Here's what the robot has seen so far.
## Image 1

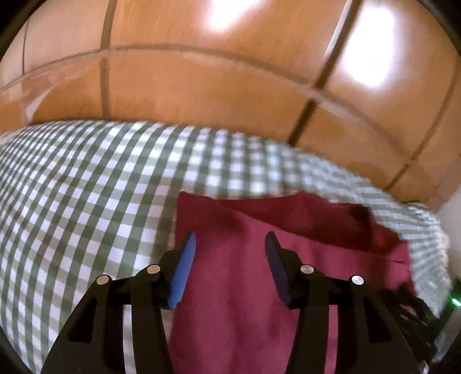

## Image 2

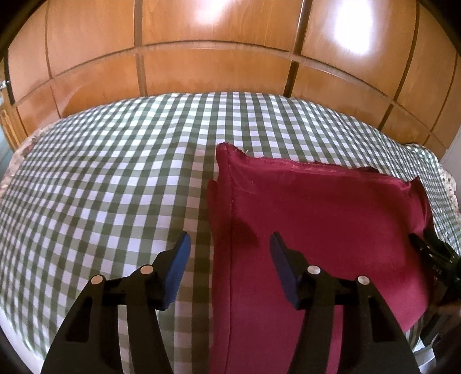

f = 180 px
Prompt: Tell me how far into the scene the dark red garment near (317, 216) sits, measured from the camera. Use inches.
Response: 6.6

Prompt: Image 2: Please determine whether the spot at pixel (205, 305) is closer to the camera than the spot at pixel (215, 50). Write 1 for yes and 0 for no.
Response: 1

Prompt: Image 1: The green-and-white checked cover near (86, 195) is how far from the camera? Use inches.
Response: 6.8

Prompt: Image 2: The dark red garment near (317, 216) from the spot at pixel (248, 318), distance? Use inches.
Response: 4.7

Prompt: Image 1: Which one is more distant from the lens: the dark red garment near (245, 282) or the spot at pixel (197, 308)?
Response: dark red garment near (245, 282)

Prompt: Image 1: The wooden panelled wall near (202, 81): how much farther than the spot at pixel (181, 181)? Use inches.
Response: 1.4

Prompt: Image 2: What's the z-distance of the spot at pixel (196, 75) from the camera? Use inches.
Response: 15.2

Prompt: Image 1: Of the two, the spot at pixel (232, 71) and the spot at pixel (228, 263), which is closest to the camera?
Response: spot at pixel (228, 263)

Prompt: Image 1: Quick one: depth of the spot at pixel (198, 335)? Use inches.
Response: 4.0

